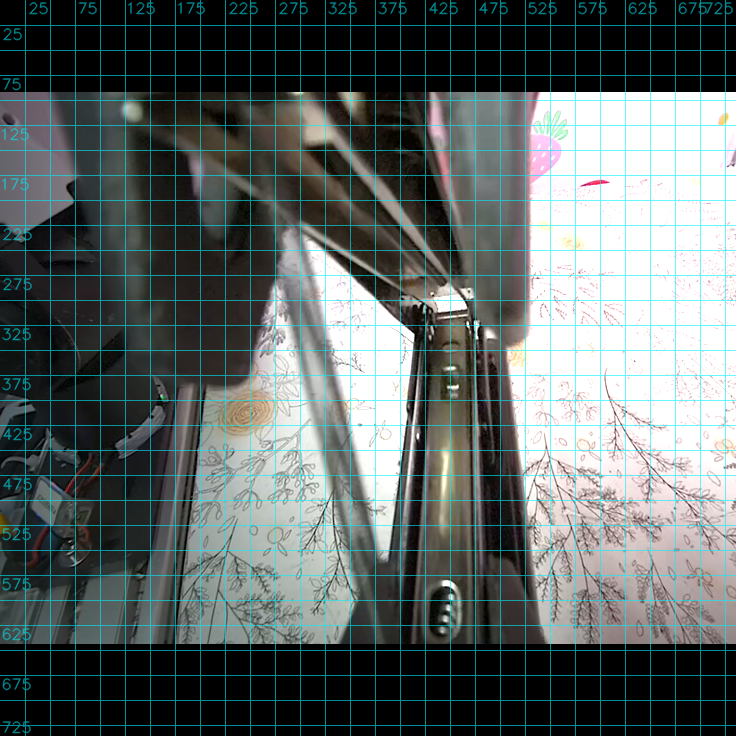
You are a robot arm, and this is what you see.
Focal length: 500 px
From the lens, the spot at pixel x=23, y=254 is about 26.2 cm away.
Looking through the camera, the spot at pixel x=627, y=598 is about 26.6 cm away.
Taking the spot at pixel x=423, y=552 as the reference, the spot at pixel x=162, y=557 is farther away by 21.8 cm.
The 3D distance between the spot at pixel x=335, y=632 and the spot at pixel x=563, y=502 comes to 14.6 cm.
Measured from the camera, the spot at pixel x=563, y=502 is 30.7 cm away.
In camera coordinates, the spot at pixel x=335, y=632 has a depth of 27.9 cm.
